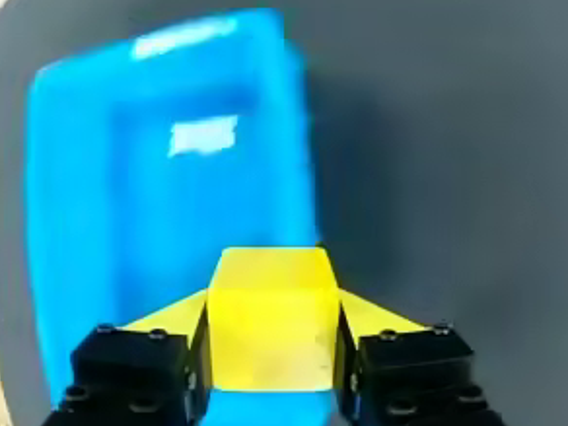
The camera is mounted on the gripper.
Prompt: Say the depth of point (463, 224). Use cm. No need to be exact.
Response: 22cm.

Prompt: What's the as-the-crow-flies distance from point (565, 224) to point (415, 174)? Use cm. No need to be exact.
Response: 10cm.

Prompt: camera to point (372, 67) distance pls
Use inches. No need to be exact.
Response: 9in.

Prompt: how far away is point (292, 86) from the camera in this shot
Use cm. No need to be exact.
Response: 19cm.

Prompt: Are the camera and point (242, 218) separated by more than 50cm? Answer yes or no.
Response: No.

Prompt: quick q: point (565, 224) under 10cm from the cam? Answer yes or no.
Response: No.

